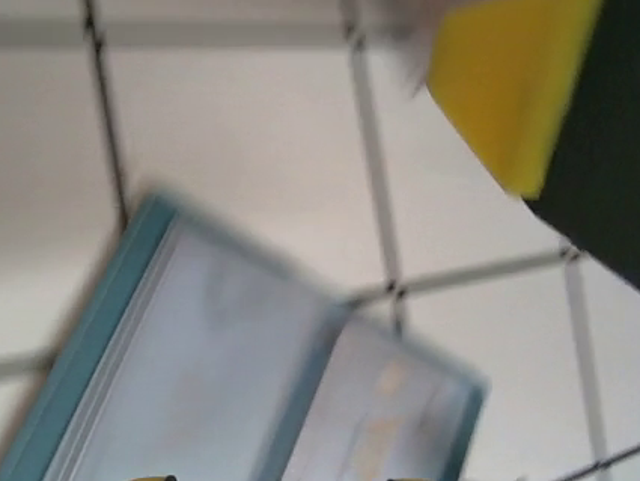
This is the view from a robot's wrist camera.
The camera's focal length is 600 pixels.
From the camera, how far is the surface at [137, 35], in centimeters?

19.8

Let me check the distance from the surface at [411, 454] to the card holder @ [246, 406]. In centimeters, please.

7.0

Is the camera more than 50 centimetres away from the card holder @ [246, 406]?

no

